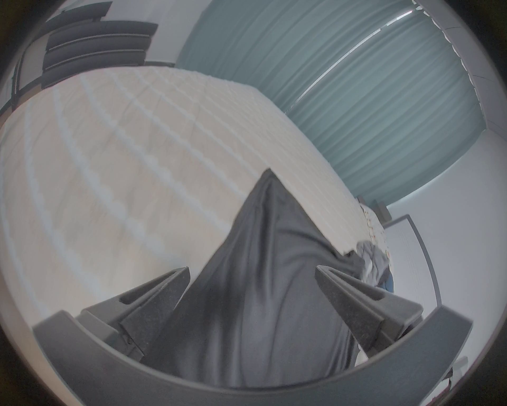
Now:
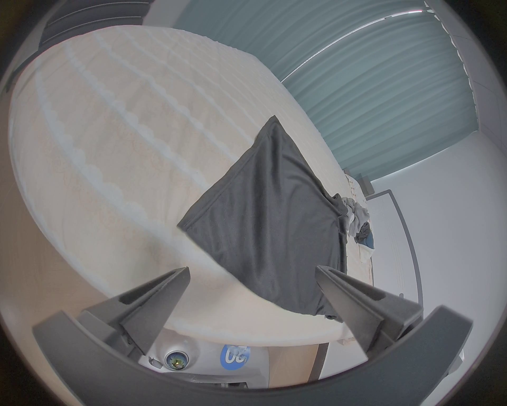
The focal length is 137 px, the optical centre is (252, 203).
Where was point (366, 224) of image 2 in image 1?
[385, 270]
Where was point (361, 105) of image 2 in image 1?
[370, 127]
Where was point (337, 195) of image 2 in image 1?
[352, 251]
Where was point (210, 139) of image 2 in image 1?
[157, 250]
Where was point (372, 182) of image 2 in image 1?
[389, 207]
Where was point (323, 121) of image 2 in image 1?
[332, 149]
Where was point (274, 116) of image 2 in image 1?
[269, 169]
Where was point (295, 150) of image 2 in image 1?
[297, 212]
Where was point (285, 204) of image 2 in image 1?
[272, 311]
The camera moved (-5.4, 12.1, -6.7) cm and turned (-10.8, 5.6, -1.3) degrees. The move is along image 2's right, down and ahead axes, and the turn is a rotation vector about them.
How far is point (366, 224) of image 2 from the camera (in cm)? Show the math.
Same point in image 1: (385, 270)
Lens distortion: too large to triangulate
Depth by eye ≈ 70.6 cm
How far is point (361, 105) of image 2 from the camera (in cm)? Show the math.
Same point in image 1: (370, 127)
Lens distortion: too large to triangulate
Depth by eye ≈ 98.7 cm
